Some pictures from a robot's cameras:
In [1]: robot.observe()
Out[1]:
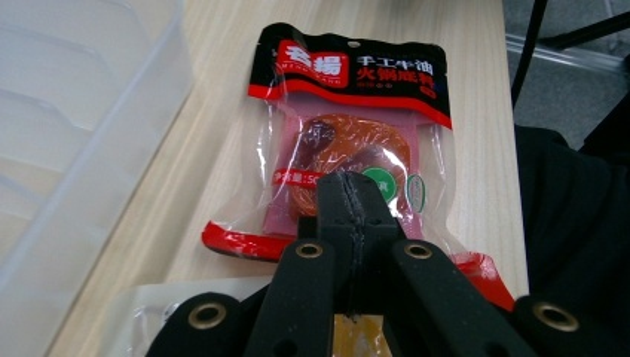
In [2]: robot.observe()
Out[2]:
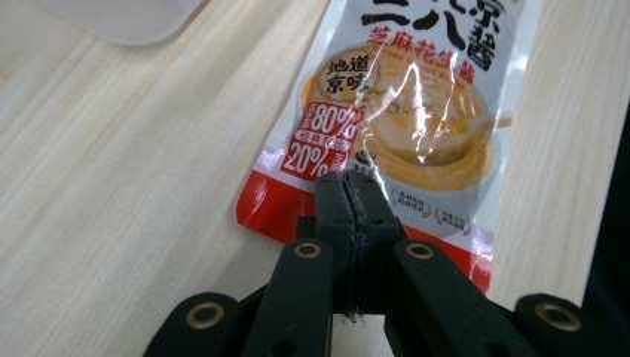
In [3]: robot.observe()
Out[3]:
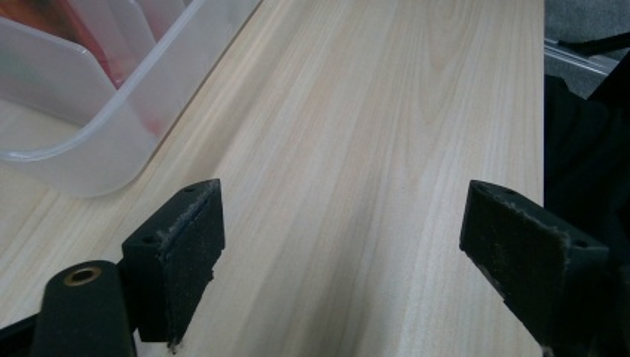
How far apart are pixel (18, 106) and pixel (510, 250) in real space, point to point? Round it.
9 inches
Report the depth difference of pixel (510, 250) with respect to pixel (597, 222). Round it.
-6 inches
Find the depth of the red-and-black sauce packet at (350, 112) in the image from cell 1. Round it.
6 inches
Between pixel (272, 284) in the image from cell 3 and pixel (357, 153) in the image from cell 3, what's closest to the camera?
pixel (272, 284) in the image from cell 3
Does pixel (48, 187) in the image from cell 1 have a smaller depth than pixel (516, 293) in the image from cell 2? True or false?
false
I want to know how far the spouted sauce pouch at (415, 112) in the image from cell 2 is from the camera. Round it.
5 inches
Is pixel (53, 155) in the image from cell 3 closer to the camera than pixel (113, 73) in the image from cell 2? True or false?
true
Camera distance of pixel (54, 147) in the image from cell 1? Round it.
6 inches
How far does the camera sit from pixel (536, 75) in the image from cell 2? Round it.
6 inches
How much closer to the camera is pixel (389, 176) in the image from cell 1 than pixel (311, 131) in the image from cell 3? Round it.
1 inch
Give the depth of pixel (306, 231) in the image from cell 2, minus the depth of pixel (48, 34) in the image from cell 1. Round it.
-4 inches
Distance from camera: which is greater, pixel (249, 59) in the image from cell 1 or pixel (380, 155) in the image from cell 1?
pixel (249, 59) in the image from cell 1
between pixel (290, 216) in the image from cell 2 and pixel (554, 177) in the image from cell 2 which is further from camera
pixel (554, 177) in the image from cell 2
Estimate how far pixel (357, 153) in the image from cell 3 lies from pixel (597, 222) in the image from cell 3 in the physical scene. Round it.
8 inches
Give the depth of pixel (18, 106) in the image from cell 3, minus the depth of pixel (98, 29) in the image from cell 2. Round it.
1 inch
